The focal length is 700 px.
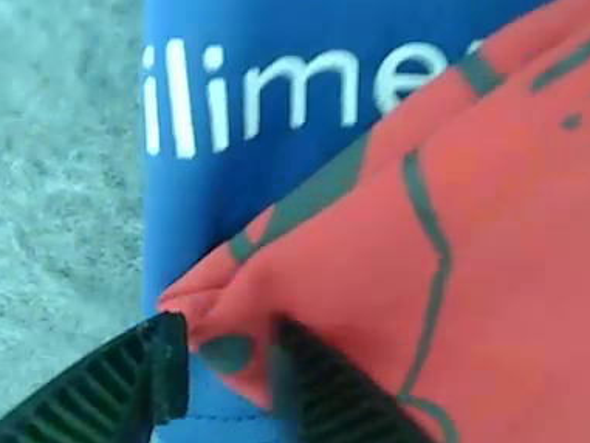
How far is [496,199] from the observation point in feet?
0.41

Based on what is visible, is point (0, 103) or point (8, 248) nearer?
point (0, 103)

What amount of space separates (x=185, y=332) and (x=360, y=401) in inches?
1.41

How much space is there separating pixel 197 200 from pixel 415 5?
0.05 m

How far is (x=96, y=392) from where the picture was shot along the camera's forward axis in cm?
10.4

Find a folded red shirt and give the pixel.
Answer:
(502, 253)

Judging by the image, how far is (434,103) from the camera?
11.8 cm

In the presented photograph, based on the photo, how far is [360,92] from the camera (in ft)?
0.40

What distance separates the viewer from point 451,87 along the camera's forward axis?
0.383 ft

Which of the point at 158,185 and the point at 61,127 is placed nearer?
the point at 158,185

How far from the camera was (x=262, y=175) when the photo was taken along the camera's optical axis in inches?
4.98

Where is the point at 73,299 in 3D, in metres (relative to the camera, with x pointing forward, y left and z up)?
(0.187, 0.061, -0.021)

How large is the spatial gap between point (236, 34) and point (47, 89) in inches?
2.38

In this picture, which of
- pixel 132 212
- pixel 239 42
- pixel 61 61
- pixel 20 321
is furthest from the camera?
pixel 20 321

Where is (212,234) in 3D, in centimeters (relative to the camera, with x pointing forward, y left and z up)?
(12.7, 1.5, -0.2)

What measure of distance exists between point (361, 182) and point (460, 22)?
0.099 feet

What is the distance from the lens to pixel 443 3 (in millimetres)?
114

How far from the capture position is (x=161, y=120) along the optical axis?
119mm
